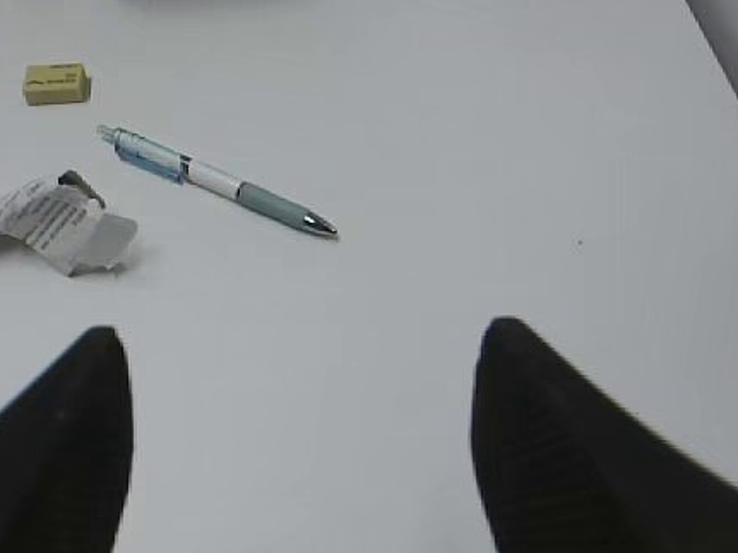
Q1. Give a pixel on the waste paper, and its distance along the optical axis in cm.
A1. (38, 220), 38 cm

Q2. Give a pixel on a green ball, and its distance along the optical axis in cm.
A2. I can't tell, because I don't see any green ball.

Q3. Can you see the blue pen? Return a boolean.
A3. true

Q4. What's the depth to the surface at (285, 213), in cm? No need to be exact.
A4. 42 cm

